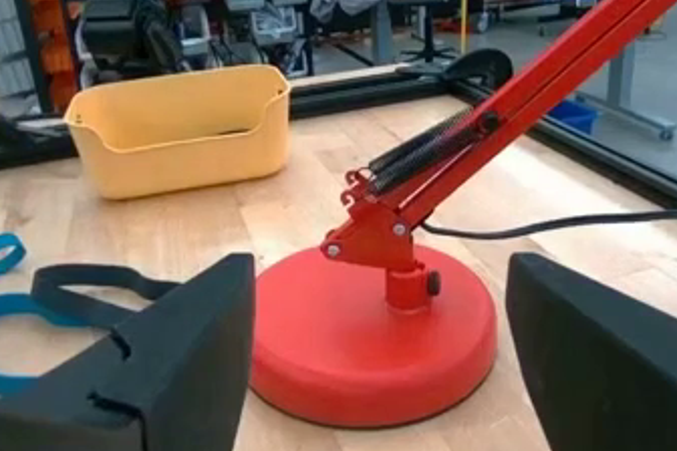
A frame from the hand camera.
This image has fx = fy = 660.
### How wide does the yellow bin measure (millimeters)?
184

### From where this photo was taken, how far away is the yellow bin (millimeters)?
680

